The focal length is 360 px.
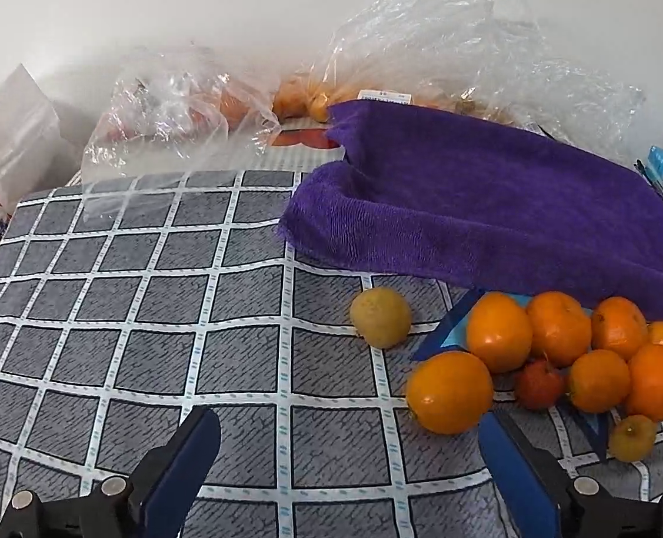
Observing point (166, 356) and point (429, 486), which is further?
point (166, 356)

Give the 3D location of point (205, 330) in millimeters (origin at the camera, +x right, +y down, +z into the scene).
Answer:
(-60, 28, 164)

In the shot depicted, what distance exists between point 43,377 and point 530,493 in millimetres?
208

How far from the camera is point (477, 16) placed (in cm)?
33.9

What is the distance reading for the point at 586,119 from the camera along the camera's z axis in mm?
367

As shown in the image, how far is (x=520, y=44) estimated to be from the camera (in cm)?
35.3

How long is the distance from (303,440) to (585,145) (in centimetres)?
48.4

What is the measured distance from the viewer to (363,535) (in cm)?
9.8

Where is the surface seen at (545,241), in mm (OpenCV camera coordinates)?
(115, -18, 171)

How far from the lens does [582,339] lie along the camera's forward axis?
0.462 ft

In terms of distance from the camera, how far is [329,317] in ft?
0.57

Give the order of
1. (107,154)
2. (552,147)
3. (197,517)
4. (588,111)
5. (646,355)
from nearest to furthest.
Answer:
(197,517) < (646,355) < (107,154) < (552,147) < (588,111)

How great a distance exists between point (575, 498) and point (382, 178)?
24.1 cm

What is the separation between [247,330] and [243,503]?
78mm

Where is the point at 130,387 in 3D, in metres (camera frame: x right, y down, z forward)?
(-0.092, 0.050, 0.139)

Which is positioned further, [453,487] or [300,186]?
[300,186]

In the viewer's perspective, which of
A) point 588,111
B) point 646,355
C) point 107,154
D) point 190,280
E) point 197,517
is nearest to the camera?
point 197,517

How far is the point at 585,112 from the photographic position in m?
0.36

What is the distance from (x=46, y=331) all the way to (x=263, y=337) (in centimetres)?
13.1

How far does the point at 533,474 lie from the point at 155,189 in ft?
0.89

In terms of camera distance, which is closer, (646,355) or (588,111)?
(646,355)

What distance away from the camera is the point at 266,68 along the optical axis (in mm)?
418

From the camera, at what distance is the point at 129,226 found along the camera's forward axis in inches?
8.67
